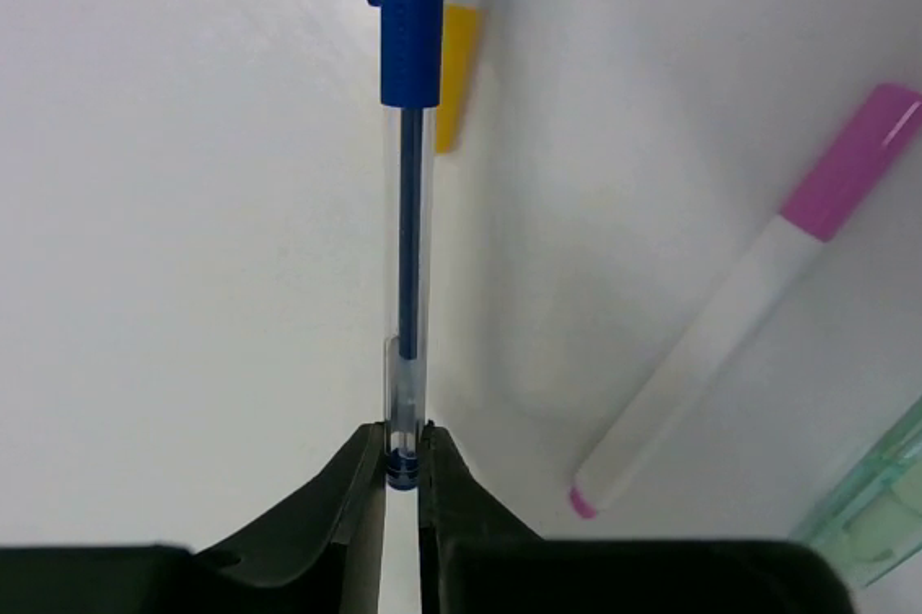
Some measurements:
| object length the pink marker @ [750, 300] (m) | 0.126 |
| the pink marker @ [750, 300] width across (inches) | 0.5 |
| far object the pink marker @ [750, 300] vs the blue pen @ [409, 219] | pink marker |
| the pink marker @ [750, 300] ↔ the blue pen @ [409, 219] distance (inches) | 3.4 |
